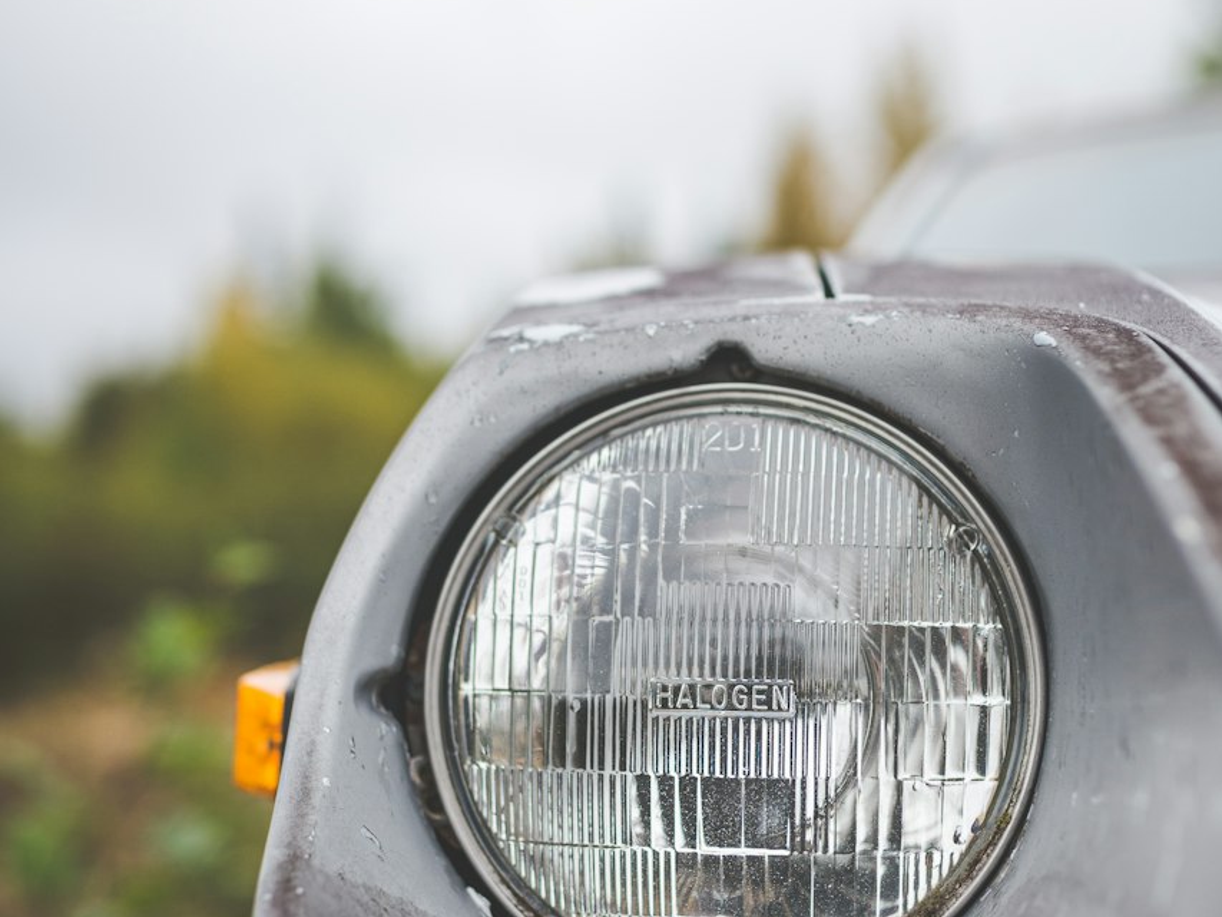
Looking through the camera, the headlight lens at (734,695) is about 43.8 cm away.
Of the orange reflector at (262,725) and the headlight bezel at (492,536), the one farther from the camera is the orange reflector.
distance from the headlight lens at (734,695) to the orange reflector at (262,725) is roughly 19.1 cm
